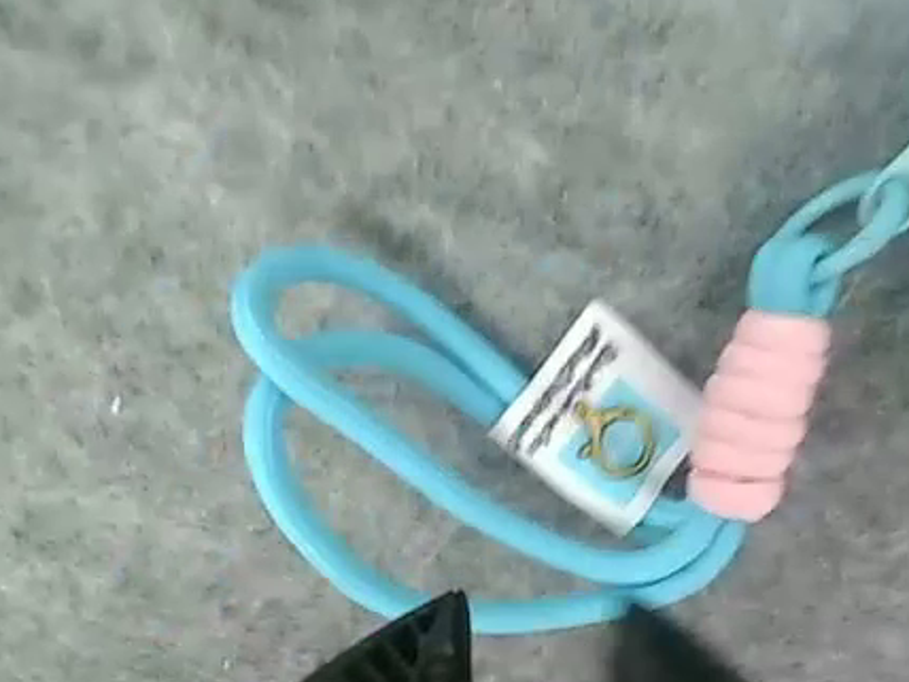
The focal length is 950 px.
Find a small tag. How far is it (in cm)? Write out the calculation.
Position in the image: (602, 421)
Endpoints: (555, 488), (659, 353)
Span in pixels = √((659 − 555)² + (488 − 353)²) = 170 px
Actual span ≈ 2.9 cm
Depth = focal length × actual span / span in pixels = 950 × 2.9 / 170 = 16.2 cm
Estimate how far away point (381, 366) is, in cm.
15.4
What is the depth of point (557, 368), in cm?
15.7
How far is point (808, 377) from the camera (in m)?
0.141
